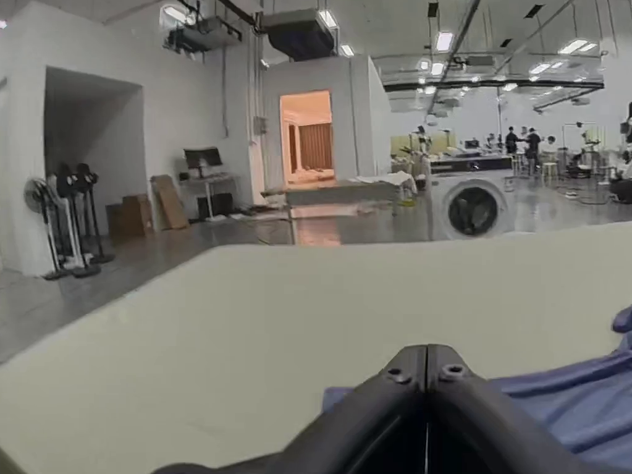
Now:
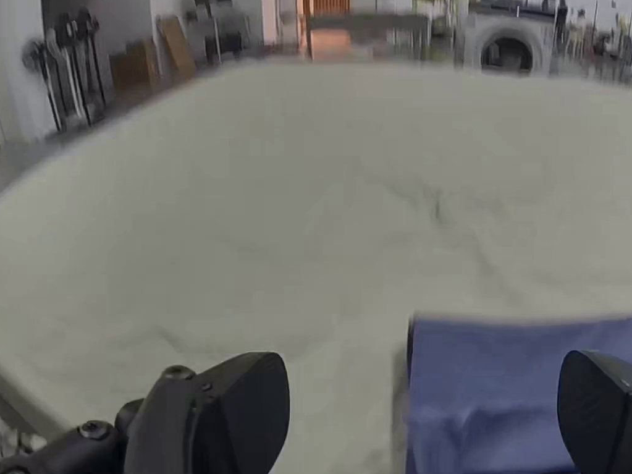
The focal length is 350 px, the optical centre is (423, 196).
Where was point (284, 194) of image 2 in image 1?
[241, 392]
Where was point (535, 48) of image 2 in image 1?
[498, 196]
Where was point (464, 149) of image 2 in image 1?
[388, 344]
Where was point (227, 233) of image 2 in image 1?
[199, 420]
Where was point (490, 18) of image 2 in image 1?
[452, 177]
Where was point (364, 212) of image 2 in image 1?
[296, 408]
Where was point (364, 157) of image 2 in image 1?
[306, 358]
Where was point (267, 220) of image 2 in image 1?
[227, 412]
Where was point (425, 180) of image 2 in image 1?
[348, 378]
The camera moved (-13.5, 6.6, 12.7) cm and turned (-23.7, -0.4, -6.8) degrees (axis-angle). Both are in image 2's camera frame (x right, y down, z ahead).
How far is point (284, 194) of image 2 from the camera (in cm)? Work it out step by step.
Same point in image 1: (241, 392)
Lens distortion: too large to triangulate
Depth by eye ≈ 37.8 cm
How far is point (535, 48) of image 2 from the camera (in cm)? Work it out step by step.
Same point in image 1: (498, 196)
Lens distortion: too large to triangulate
Depth by eye ≈ 210.1 cm
